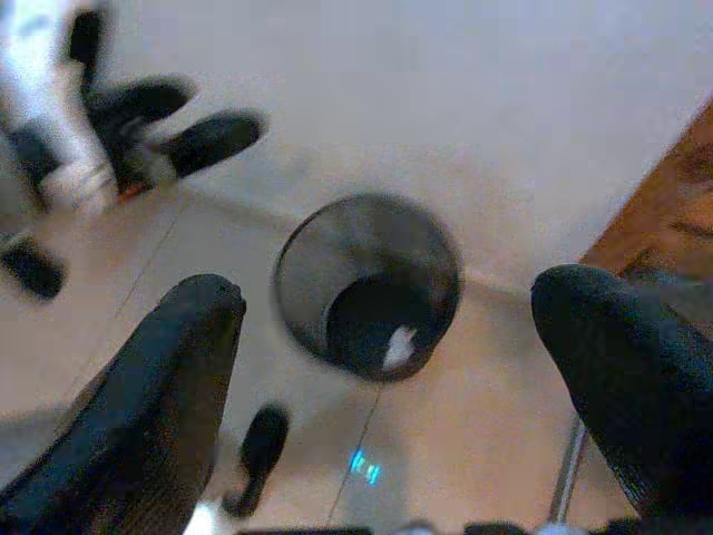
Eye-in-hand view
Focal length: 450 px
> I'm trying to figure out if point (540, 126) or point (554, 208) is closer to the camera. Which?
That would be point (540, 126).
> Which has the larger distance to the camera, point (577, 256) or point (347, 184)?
Point (347, 184) is further away.
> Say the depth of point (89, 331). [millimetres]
Point (89, 331) sits about 917 millimeters away.
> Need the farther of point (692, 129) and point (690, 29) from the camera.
That would be point (692, 129).
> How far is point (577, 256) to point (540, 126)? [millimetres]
That's roughly 218 millimeters.
